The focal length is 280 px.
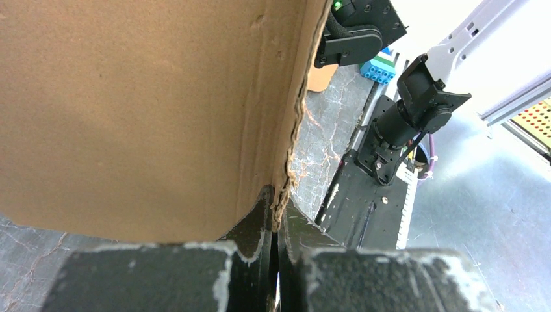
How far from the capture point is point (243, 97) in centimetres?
11.2

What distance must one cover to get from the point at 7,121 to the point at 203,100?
3.86 inches

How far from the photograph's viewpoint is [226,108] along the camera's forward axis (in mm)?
117

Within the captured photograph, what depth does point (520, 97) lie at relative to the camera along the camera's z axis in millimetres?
618

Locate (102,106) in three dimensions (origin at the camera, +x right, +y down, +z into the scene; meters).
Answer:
(-0.079, -0.022, 0.124)

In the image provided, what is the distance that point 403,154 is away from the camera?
1.551ft

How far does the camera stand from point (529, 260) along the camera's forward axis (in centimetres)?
48.9

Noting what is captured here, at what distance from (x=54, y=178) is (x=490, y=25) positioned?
1.328 feet

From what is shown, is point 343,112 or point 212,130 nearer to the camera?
point 212,130

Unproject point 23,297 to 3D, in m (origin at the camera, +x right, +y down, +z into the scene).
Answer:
(-0.198, 0.108, 0.215)

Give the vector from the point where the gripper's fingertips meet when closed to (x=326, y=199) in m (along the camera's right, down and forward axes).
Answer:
(0.065, 0.039, 0.232)

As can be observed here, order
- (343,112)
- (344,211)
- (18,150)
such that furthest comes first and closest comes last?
(343,112) → (344,211) → (18,150)

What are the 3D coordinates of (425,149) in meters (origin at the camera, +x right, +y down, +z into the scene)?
(0.269, -0.015, 0.518)

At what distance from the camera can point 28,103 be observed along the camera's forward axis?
4.92 inches

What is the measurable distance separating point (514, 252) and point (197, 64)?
2.016 ft

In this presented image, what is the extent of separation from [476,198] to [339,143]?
0.300 metres

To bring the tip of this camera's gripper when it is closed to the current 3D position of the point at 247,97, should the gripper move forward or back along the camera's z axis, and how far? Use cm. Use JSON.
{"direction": "back", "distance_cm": 3.7}

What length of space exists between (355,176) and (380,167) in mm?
49

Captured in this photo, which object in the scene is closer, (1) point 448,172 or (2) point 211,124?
(2) point 211,124

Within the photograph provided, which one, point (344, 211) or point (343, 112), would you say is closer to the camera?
point (344, 211)

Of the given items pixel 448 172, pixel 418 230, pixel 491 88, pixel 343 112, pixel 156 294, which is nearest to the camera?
pixel 156 294

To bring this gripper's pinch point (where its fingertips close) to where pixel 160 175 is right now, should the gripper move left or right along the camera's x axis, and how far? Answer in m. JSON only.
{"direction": "left", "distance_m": 0.060}

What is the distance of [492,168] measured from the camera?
597mm

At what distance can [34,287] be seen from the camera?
0.721 feet

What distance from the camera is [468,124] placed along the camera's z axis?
0.651 m

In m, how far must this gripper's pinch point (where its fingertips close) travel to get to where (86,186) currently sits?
0.107

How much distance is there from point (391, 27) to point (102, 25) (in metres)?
0.229
